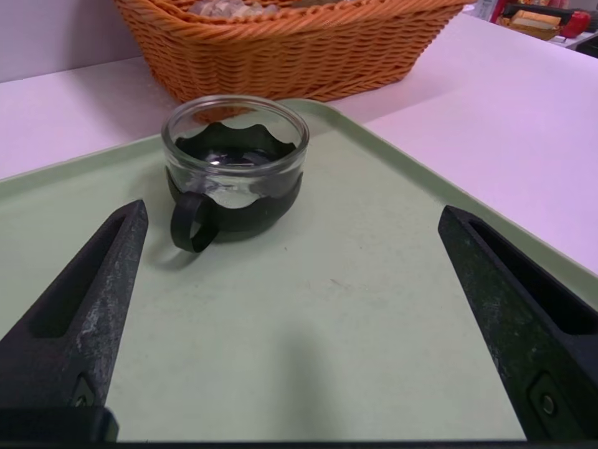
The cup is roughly 2.8 inches across.
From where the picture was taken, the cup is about 7.4 inches away.
